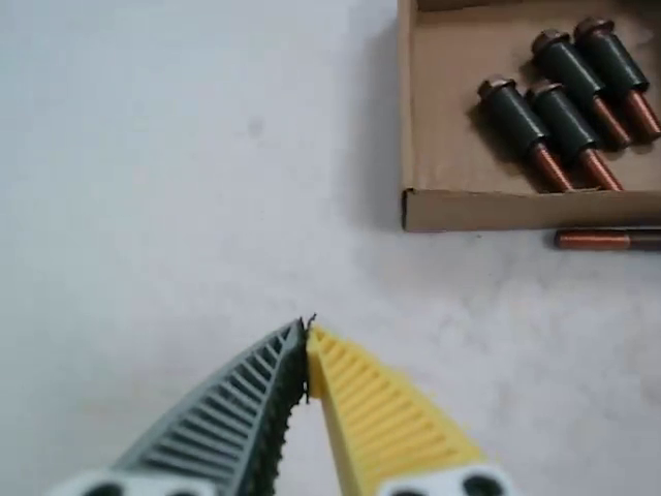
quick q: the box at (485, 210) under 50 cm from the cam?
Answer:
Yes.
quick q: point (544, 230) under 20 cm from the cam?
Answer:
No.
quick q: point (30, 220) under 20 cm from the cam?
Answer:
No.
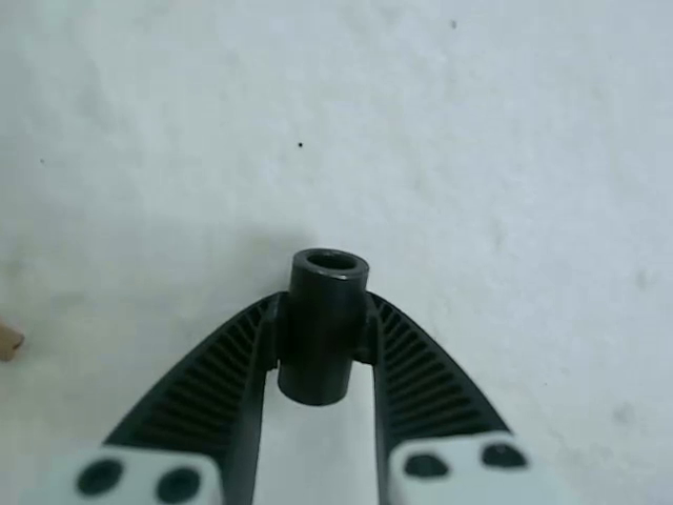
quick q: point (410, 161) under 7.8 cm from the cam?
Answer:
No.
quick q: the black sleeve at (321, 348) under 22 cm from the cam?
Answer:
Yes.
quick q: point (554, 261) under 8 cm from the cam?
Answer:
No.
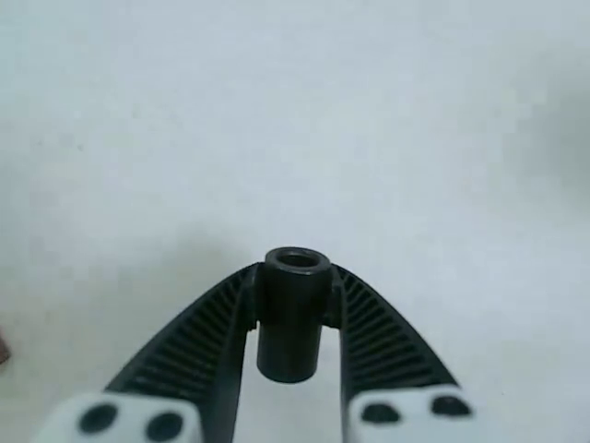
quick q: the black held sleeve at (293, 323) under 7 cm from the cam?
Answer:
No.
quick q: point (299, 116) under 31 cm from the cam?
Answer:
Yes.
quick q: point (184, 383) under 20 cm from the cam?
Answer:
Yes.
